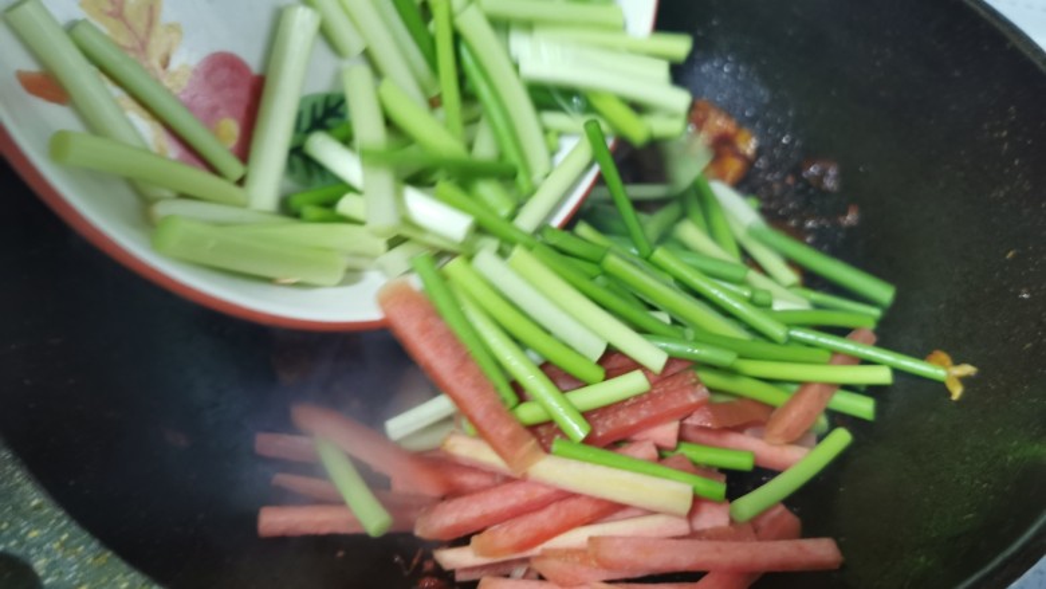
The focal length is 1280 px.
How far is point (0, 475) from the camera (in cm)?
28.5
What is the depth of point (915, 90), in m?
0.355
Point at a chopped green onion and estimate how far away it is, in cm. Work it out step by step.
Pixel: (279, 103)
Opposite edges: (258, 208), (301, 7)
Apparent size = √((301 − 258)² + (208 − 7)²) = 206 px
Real size ≈ 5.2 cm
Depth = focal length × real size / apparent size = 1280 × 5.2 / 206 = 32.3 cm
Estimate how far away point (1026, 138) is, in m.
0.333
